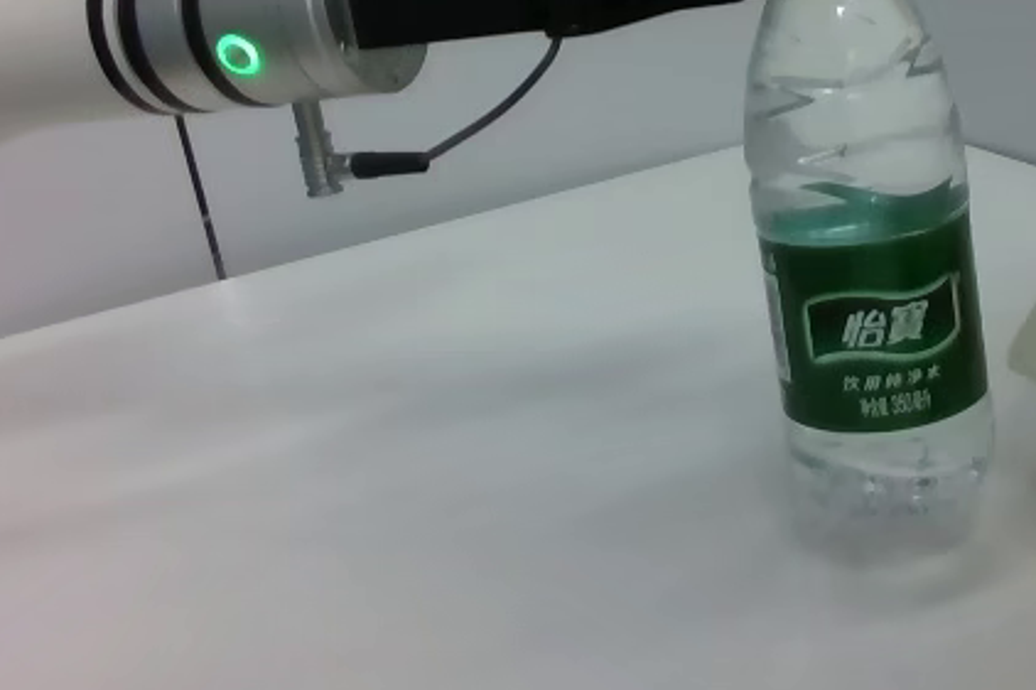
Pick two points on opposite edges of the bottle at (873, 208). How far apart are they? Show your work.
Physical size ~ 5.7 cm
Edge pixels: (757, 225), (966, 196)
Apparent size = sqrt((966 - 757)**2 + (225 - 196)**2) = 211 px
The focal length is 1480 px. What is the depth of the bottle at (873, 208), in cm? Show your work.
Depth = focal length * physical size / apparent size = 1480 * 5.7 / 211 = 40.0 cm
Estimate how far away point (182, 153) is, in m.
0.825
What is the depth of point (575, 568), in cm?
46.9
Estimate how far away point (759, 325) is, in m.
0.643
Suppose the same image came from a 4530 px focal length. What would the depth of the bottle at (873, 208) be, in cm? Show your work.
Depth = focal length * physical size / apparent size = 4530 * 5.7 / 211 = 122.4 cm
